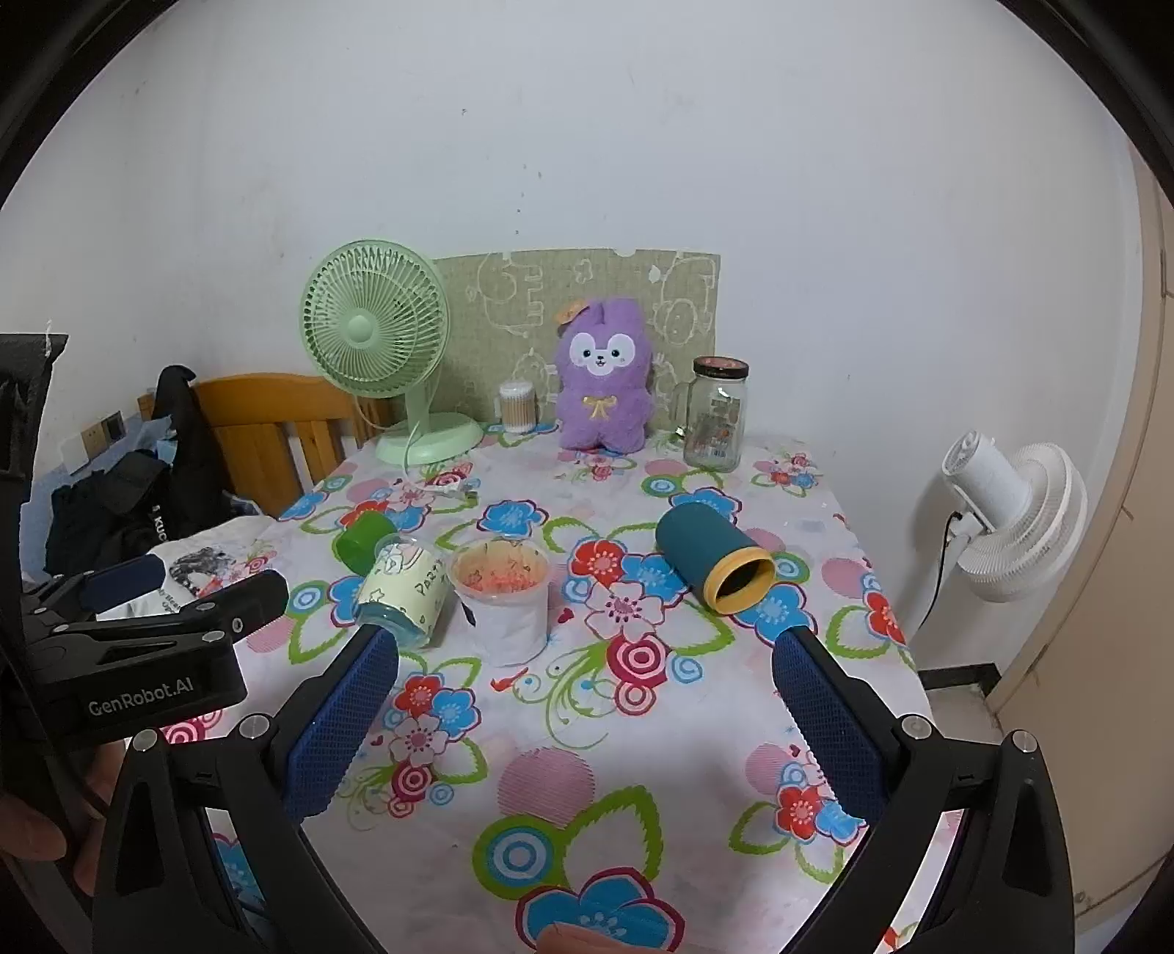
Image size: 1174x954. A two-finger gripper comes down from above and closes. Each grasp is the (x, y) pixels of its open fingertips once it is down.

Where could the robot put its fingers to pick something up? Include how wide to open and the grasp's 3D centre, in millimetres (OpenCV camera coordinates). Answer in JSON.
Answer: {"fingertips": [[444, 604], [562, 585]], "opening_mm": 90, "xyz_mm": [-60, 69, 326]}

